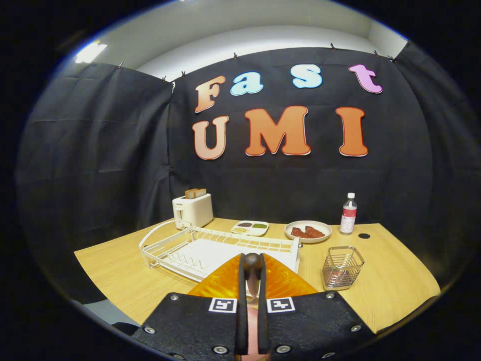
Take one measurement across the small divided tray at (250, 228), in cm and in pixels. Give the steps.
True size: about 15.2 cm
Edges: (232, 227), (267, 229)
Apparent size = sqrt((267 - 232)^2 + (229 - 227)^2) = 35 px
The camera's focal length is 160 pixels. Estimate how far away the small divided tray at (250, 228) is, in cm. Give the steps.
Distance from the camera = focal length * true size / apparent size = 160 * 15.2 / 35 = 69.5 cm
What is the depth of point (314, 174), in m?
0.770
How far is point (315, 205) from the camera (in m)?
0.781
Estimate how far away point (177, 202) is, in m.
0.641
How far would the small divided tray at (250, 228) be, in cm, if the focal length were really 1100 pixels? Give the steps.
Distance from the camera = focal length * true size / apparent size = 1100 * 15.2 / 35 = 477.7 cm
